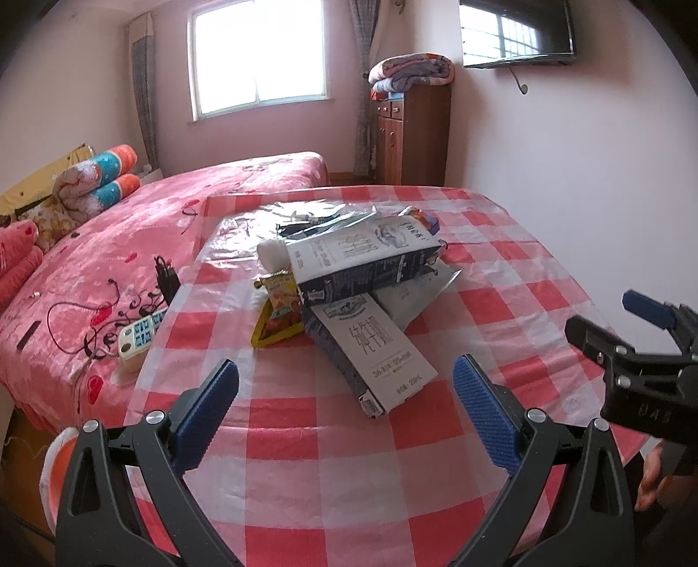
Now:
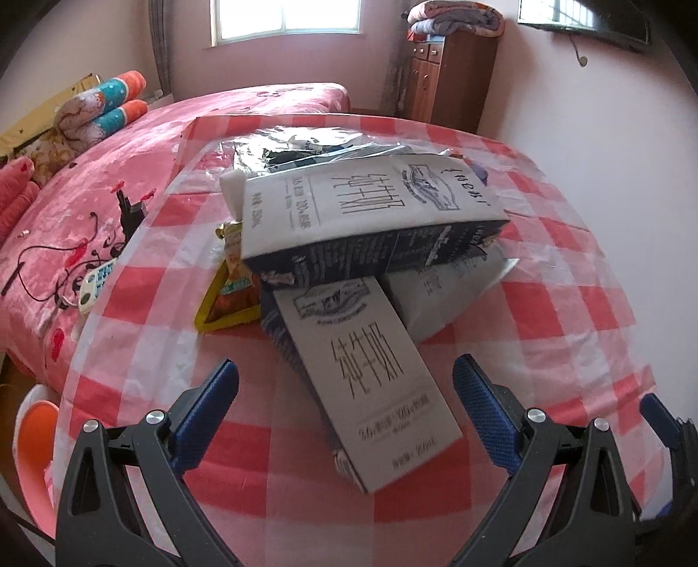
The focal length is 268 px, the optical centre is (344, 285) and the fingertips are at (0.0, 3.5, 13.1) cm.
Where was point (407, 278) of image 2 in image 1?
[387, 291]
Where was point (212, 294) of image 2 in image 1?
[261, 323]
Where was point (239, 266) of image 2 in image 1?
[283, 298]
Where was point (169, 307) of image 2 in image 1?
[226, 336]
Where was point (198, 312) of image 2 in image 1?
[253, 335]
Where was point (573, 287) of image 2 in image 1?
[521, 285]
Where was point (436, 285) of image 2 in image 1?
[406, 293]
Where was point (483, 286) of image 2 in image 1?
[438, 291]
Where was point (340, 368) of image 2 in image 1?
[356, 340]
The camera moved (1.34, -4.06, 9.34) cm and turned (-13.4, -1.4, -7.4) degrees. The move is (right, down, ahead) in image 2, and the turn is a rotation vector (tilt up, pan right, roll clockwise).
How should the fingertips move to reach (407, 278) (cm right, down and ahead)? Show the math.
Same point in image 1: (387, 291)
Lens distortion: small
Corrected for the turn = (387, 291) rotated by (13.4, 1.4, 7.4) degrees = (398, 234)
Disparity in y = 234 − 278 = -44 px
Pixels from centre = 234 − 285 = -51 px
Depth = (focal length × move down − pixels from centre × move ahead) ÷ disparity = (268 × (-4.06) − (-51) × 9.34) ÷ (-44) = (-1088.08 − (-476.34)) ÷ (-44) = -611.74 ÷ (-44) = 13.9 cm
Right of the camera = (x − centre x) × depth ÷ focal length = (407 − 344) × 13.9 ÷ 268 = 3.3 cm
Down from the camera = (y − centre y) × depth ÷ focal length = (278 − 285) × 13.9 ÷ 268 = -0.4 cm
From the fingertips = (right, down, depth) − fingertips = (3.3, -0.4, 13.9) − (0.0, 3.5, 13.1) = (3.3, -3.9, 0.8) cm
Is that point where the fingertips would close? no
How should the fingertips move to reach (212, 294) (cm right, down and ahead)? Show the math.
Same point in image 1: (261, 323)
Lens distortion: too large to triangulate
Depth ≈ 16.4 cm
Right of the camera ≈ -8.9 cm
Down from the camera ≈ 0.6 cm
From the fingertips = (right, down, depth) − fingertips = (-8.9, 0.6, 16.4) − (0.0, 3.5, 13.1) = (-8.9, -2.9, 3.3) cm
Is that point where the fingertips would close? no
